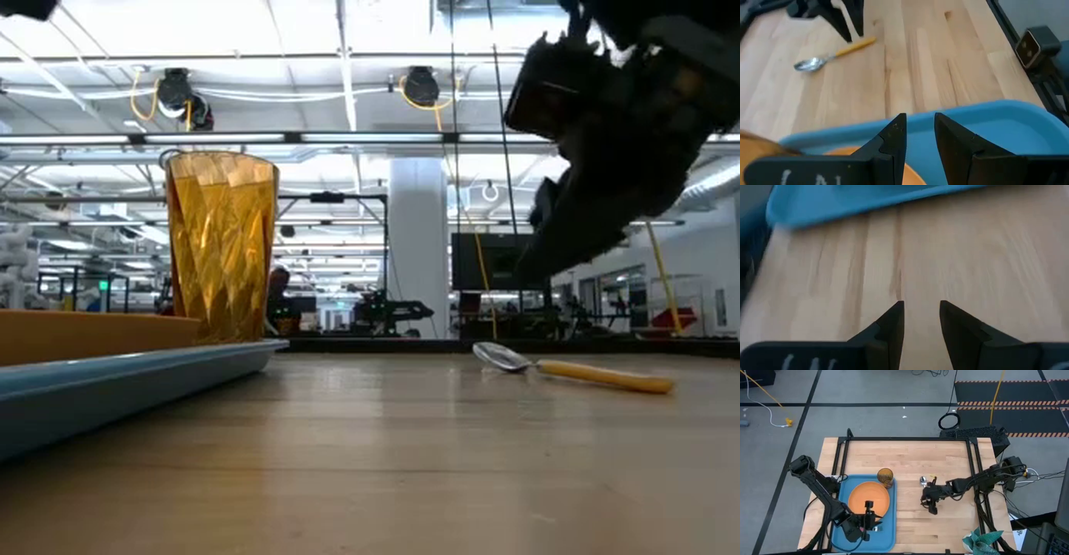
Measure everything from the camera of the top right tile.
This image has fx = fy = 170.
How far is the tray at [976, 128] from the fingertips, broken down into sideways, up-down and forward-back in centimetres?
Right: 9.1 centimetres; down: 7.2 centimetres; forward: 11.0 centimetres
